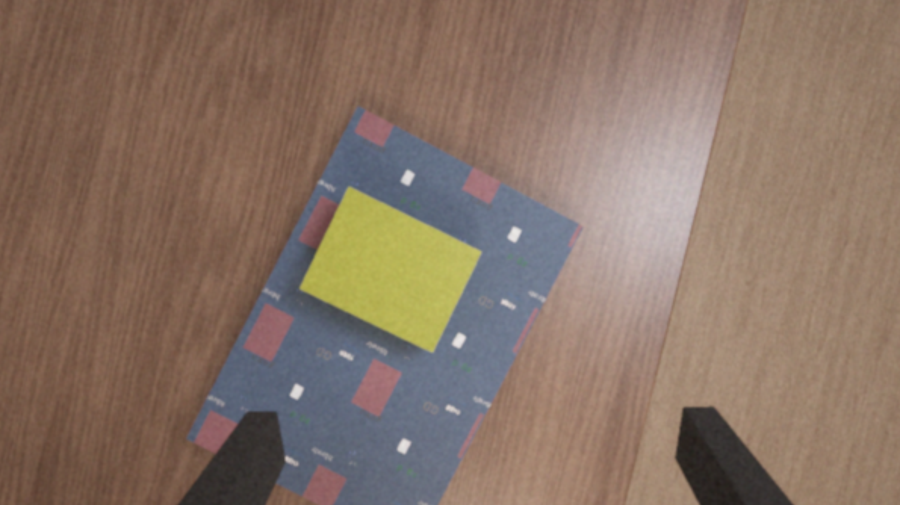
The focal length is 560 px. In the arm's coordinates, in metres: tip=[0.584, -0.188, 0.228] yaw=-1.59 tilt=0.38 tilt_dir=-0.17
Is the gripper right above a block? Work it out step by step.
Block: pixel (391, 269)
Where the gripper would land: (459, 363)
Error right in the picture ≈ -0.032 m
Error up in the picture ≈ 0.047 m
Picture right, in the arm's axes = (cos(yaw), sin(yaw)) = (cos(-1.59), sin(-1.59)) = (-0.019, -1.000)
Picture up, in the arm's axes = (-sin(yaw), cos(yaw)) = (1.000, -0.019)
Move = error right × picture right + error up × picture up = -0.032 × (-0.019, -1.000) + 0.047 × (1.000, -0.019) = (0.048, 0.031) m
Target = tip + move = (0.584, -0.188) + (0.048, 0.031) = (0.632, -0.157) m
Distance to move = √(0.048² + 0.031²) = 0.057 m
Lined up (within 0.02 m)? 0.057 ≥ 0.02, so no
